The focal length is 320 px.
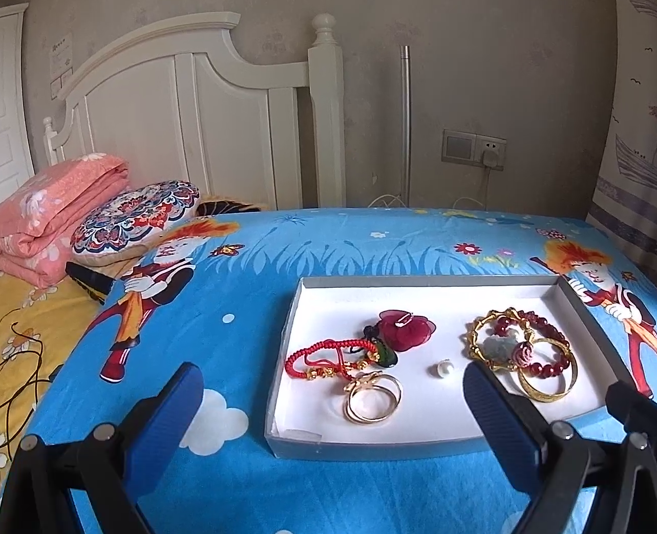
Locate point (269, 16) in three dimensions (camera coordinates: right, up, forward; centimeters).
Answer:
(-16.8, 69.9, 66.5)

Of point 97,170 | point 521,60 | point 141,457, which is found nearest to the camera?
point 141,457

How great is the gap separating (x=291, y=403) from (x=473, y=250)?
314 mm

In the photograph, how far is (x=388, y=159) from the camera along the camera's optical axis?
807 mm

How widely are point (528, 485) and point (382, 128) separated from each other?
834mm

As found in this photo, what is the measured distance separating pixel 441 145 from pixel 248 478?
81.6 cm

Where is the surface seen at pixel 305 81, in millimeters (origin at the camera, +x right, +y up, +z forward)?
(-59, 468, 699)

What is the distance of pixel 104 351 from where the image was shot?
0.26m

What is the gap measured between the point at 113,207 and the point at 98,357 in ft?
1.98

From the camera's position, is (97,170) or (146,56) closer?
(146,56)

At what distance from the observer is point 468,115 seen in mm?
686

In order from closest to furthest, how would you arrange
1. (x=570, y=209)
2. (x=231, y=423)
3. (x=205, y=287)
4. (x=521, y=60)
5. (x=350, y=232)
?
1. (x=231, y=423)
2. (x=205, y=287)
3. (x=350, y=232)
4. (x=521, y=60)
5. (x=570, y=209)

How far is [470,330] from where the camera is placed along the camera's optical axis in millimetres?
257

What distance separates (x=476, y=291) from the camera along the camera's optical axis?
0.968ft

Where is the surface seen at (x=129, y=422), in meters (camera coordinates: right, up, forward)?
(-0.056, -0.043, 0.067)

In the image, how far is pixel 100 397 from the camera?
0.21 metres

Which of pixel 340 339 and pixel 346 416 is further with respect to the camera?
pixel 340 339

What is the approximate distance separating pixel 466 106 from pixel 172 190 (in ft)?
2.52

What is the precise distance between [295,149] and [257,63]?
289 mm

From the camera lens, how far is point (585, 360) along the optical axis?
21.5 cm

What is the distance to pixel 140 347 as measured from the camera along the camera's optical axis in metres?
0.27

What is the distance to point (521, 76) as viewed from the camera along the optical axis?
0.58 m
